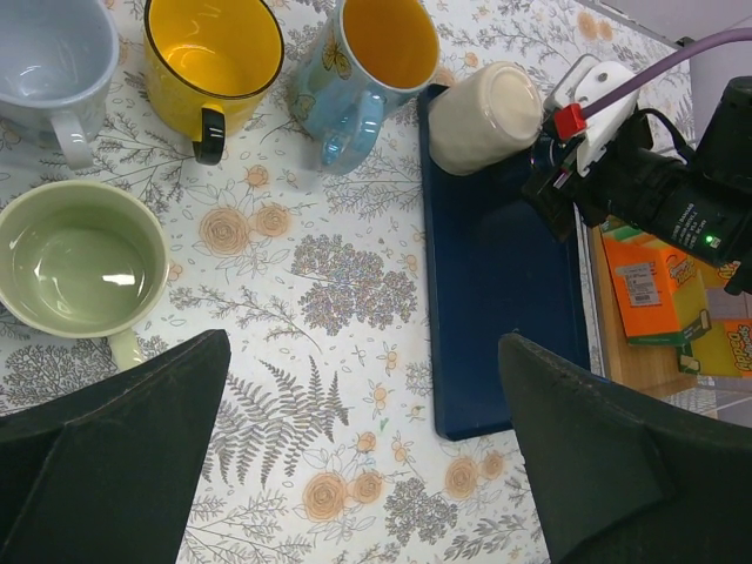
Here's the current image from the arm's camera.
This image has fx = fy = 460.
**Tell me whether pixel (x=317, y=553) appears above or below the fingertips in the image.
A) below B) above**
A

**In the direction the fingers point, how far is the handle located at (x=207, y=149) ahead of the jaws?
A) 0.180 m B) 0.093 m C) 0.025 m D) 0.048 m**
A

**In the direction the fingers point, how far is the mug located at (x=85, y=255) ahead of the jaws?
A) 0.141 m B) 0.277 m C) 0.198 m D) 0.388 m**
A

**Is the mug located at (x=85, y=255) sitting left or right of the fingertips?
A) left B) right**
A

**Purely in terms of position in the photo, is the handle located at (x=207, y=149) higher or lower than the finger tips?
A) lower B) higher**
B

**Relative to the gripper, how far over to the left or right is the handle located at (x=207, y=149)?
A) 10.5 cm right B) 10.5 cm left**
B

